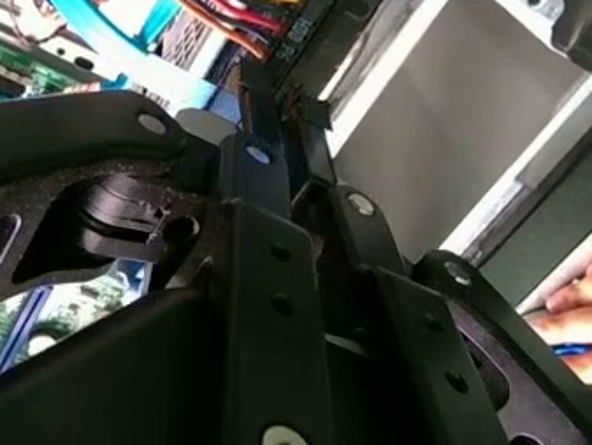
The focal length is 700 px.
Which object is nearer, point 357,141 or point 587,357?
point 357,141

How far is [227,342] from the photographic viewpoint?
75 millimetres

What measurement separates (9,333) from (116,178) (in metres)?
0.325

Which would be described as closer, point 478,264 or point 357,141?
point 478,264

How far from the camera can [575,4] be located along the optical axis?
0.159 meters

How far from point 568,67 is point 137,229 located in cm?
12.2

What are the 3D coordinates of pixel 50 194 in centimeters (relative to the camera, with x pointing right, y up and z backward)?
(-3.3, 0.4, -9.2)

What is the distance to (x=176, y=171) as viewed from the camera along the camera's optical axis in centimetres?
11.1

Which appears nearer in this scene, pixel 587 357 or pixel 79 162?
pixel 79 162

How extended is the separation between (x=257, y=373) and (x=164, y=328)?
15 mm

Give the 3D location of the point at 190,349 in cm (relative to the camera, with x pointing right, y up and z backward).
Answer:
(-1.2, -1.5, -8.2)

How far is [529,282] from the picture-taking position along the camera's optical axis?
0.191 m

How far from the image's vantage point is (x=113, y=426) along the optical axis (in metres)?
0.068

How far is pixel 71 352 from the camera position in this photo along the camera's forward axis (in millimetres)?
73

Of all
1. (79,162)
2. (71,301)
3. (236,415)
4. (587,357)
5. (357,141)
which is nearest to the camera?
(236,415)

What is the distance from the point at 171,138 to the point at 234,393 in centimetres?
5.1

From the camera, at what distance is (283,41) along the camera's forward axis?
164 millimetres

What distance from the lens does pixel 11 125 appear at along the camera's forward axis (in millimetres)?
89

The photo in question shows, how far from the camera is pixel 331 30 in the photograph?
0.538ft

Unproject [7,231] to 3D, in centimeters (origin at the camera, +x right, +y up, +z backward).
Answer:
(-3.8, -0.1, -9.0)

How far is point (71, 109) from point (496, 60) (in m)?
0.170

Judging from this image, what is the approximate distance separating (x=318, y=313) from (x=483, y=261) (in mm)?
110

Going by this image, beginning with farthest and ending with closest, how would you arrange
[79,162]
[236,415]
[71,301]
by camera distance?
[71,301], [79,162], [236,415]
